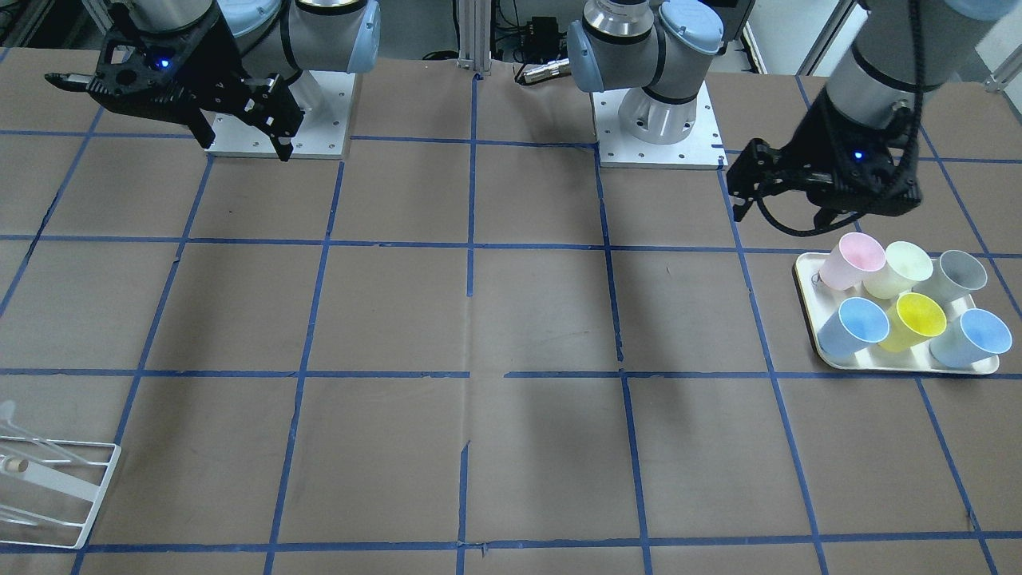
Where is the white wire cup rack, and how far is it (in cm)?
(51, 493), 73.7 cm
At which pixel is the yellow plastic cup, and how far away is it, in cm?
(914, 318), 89.1 cm
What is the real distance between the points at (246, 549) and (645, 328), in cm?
65.1
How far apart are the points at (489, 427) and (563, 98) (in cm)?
70.4
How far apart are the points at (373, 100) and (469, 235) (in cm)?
39.4
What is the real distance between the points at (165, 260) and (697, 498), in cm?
91.6
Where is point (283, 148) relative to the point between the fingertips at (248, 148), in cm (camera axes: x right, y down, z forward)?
5.0, 0.6, -2.6
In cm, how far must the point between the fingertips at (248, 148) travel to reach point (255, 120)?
7.7
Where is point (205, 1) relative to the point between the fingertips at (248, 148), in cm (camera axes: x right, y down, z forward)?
4.2, -8.0, -16.3
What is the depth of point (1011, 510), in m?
0.793
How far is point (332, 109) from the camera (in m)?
1.099
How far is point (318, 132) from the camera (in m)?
1.068
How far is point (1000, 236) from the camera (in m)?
1.037
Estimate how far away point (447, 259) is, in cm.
95.4
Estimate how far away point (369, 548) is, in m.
0.724
